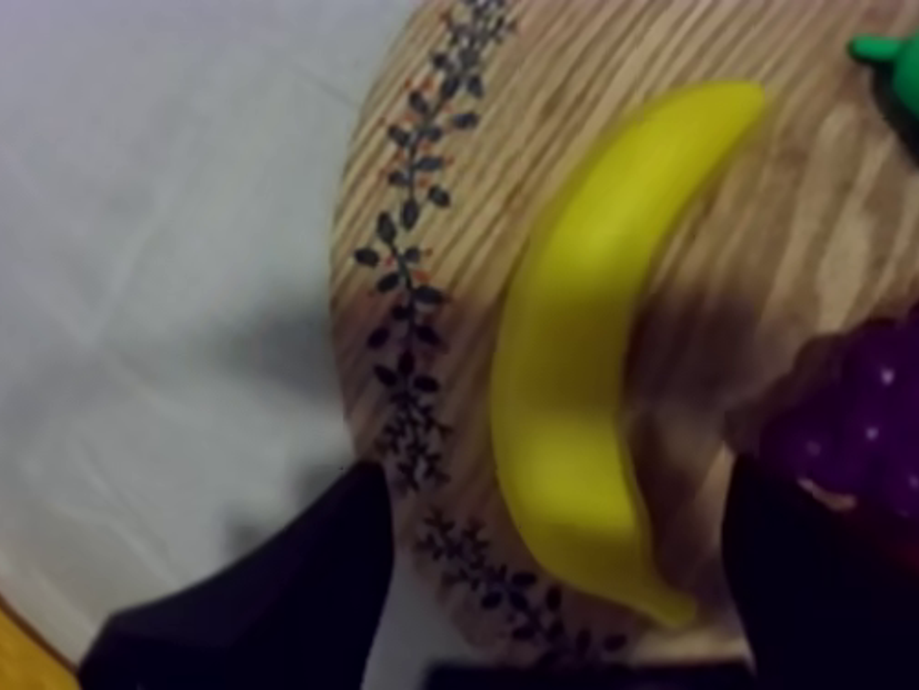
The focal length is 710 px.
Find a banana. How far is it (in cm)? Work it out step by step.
Location: (611, 331)
Edge pixels: (580, 590), (645, 104)
Span in the image = √((645 − 580)² + (590 − 104)²) = 490 px
Real span ≈ 13.3 cm
Depth = focal length × real span / span in the image = 710 × 13.3 / 490 = 19.3 cm
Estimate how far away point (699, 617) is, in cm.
20.7
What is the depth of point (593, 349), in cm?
17.6
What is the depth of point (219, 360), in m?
0.219
